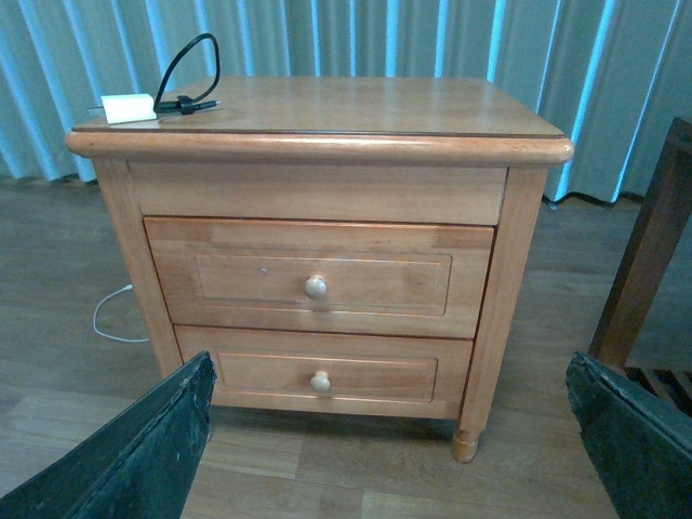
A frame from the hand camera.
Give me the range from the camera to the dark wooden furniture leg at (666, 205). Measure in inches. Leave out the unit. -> 22.3
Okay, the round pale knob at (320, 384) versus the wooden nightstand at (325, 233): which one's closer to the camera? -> wooden nightstand
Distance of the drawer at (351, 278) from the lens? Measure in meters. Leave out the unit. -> 0.482
